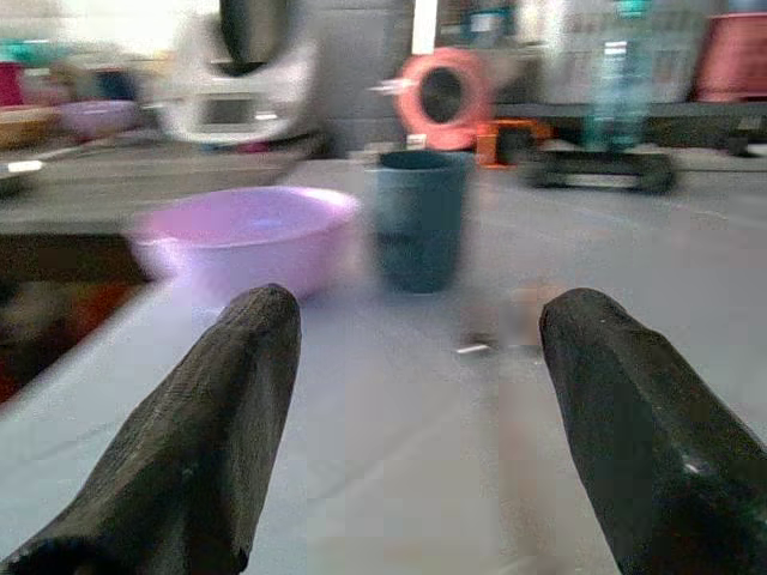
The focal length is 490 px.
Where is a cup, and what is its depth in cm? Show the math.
Position in the image: (420, 210)
Endpoints: (374, 218), (460, 224)
Size in pixels = sqrt((460 - 374)^2 + (224 - 218)^2) = 86 px
Physical size: about 5.7 cm
Distance = focal length * physical size / size in pixels = 490 * 5.7 / 86 = 32.5 cm
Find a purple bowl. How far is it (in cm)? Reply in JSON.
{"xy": [94, 119], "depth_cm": 96.6}
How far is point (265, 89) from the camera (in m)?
0.871
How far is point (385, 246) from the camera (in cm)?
32.2
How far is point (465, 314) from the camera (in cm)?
31.9
